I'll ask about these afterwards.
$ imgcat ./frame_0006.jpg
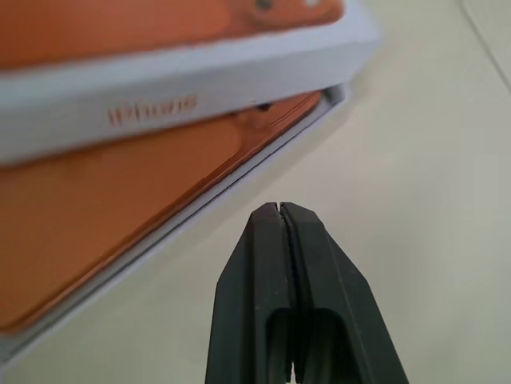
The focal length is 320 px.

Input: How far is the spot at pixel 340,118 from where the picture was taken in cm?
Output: Around 17.0 cm.
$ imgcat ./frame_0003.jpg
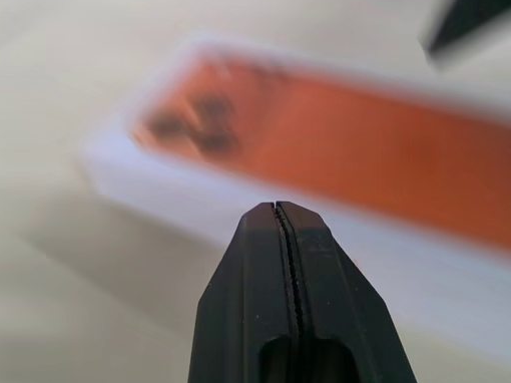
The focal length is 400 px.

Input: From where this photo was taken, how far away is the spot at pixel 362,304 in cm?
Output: It's roughly 6.5 cm from the lens.
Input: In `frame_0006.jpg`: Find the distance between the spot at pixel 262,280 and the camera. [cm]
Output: Maybe 6.2 cm.
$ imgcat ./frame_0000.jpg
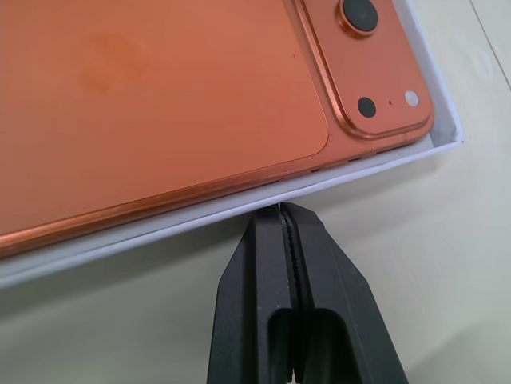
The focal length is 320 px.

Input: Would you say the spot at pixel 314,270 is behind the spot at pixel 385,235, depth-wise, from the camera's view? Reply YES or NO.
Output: NO
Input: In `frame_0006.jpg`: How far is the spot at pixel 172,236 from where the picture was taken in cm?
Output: 12.8 cm, roughly.
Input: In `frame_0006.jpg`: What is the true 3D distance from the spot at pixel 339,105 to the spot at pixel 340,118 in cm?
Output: 0.7 cm
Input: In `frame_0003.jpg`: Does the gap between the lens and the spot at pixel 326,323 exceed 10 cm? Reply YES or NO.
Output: NO
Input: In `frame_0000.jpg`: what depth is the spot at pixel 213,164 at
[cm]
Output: The camera is 8.1 cm from the spot at pixel 213,164.
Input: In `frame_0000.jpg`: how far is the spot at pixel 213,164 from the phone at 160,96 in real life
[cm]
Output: I'd say 2.2 cm.
